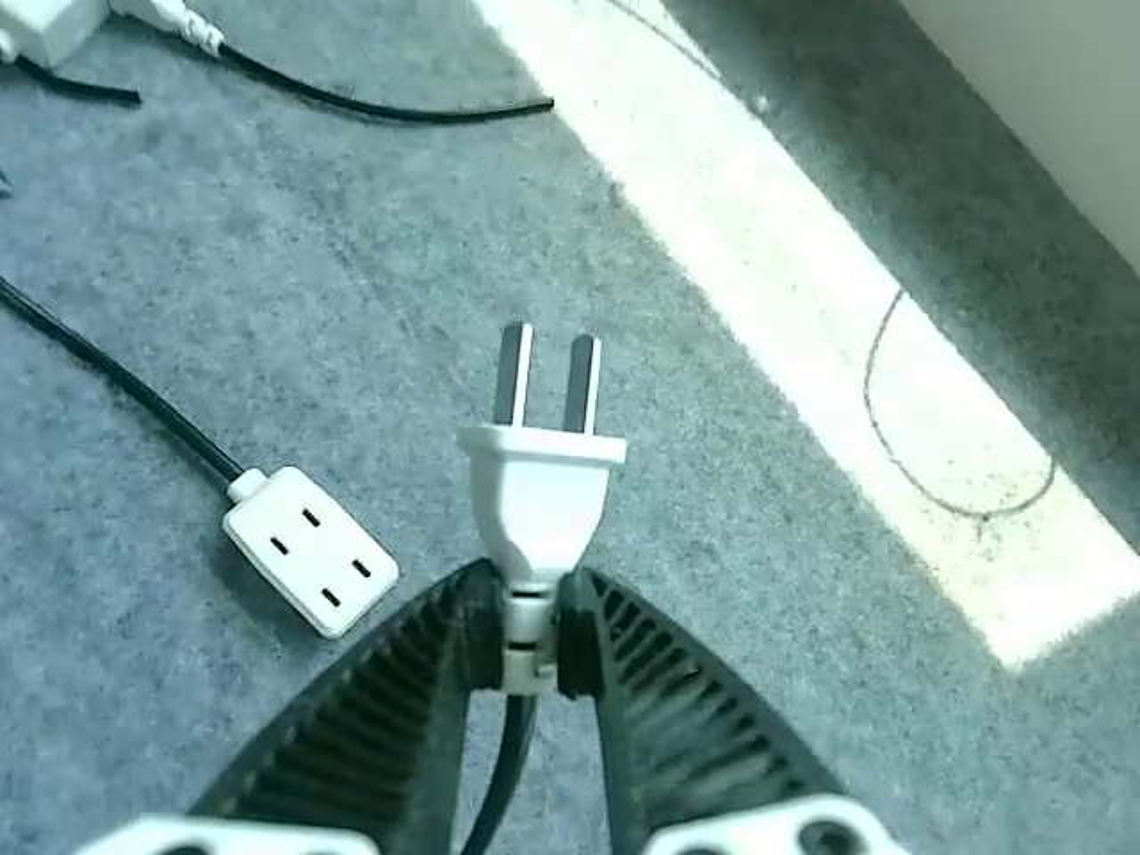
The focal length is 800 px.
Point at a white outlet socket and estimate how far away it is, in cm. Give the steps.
Location: (310, 551)
Edges: (239, 477), (370, 608)
Size in the image = sqrt((370 - 239)^2 + (608 - 477)^2) = 185 px
True size ≈ 5.8 cm
Distance from the camera = focal length * true size / size in the image = 800 * 5.8 / 185 = 25.1 cm
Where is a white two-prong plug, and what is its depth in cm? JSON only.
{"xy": [542, 472], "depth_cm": 12.7}
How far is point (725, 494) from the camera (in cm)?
29.8
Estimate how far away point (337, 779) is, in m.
0.08
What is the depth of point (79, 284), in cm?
26.0
